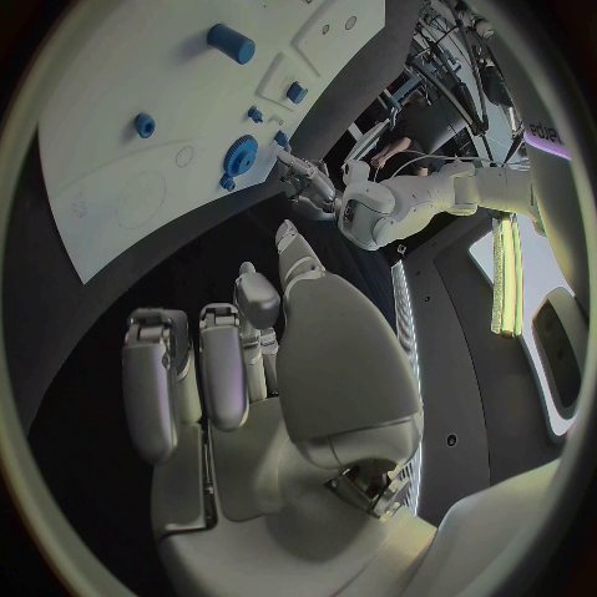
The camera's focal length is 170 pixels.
What is the distance between the camera and pixel (317, 242)? Report lengths in feet.
4.0 feet
How far off is pixel (373, 262) from pixel (424, 242)? Report lengths in feet.
3.7 feet
How far is pixel (320, 117) from where the picture was taken? Report lengths in feet.
1.0 feet
Can you tell me whether pixel (213, 170) or pixel (364, 271) is closer to the camera?
pixel (213, 170)
